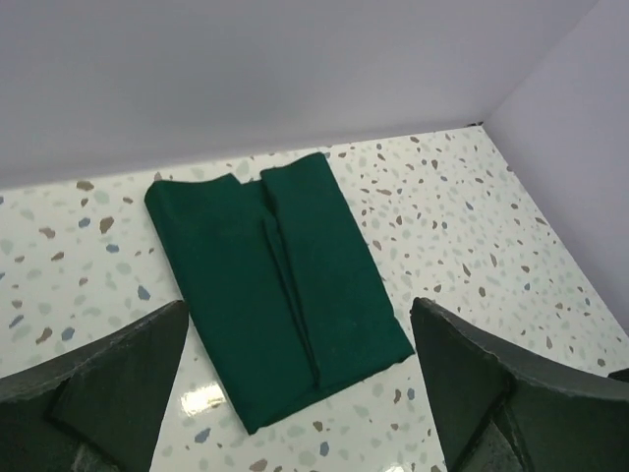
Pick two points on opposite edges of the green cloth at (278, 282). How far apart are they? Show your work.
Physical span ≈ 35.4 cm
Endpoints: (228, 175), (331, 394)
Apparent span = sqrt((331 - 228)^2 + (394 - 175)^2) = 242 px
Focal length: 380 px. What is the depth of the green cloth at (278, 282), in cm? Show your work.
Depth = focal length * physical span / apparent span = 380 * 35.4 / 242 = 55.6 cm
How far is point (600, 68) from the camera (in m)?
0.708
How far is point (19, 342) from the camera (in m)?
0.410
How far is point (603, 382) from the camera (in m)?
0.070
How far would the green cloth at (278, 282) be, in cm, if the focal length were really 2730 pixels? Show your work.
Depth = focal length * physical span / apparent span = 2730 * 35.4 / 242 = 399.3 cm
